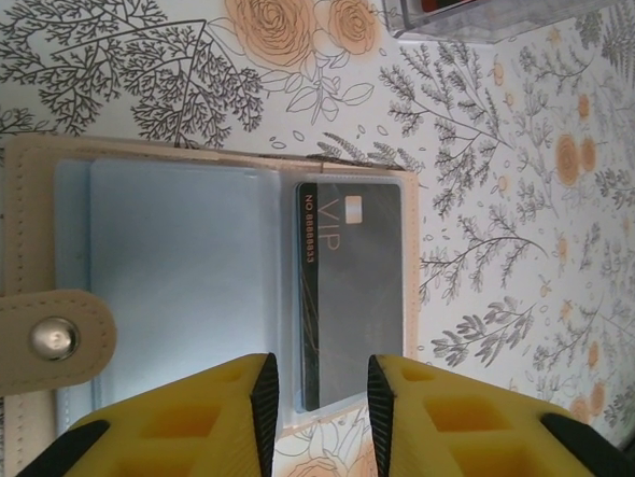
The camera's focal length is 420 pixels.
Input: Compared with the dark grey VIP card at pixel (x=350, y=221), is the card holder at pixel (x=31, y=159) closer to the camera or farther from it?
(A) closer
(B) farther
Output: (A) closer
Input: does moving the dark grey VIP card at pixel (x=350, y=221) to the strap at pixel (x=51, y=339) mean bringing it closer to the camera or farther from the camera?
(A) farther
(B) closer
Output: (B) closer
Input: Quick one: in the image, is the dark grey VIP card at pixel (x=350, y=221) right of the strap at pixel (x=51, y=339) or left of it?
(A) left
(B) right
Output: (B) right
Input: If you had to move the card holder at pixel (x=31, y=159) by hand to line it up with the gripper, which sideways direction in the image would you move it?
(A) right
(B) left
Output: (A) right
Input: In the camera frame, which vertical direction should the end effector take to reach the card holder at pixel (x=31, y=159): down or up?
(A) down
(B) up
Output: (B) up
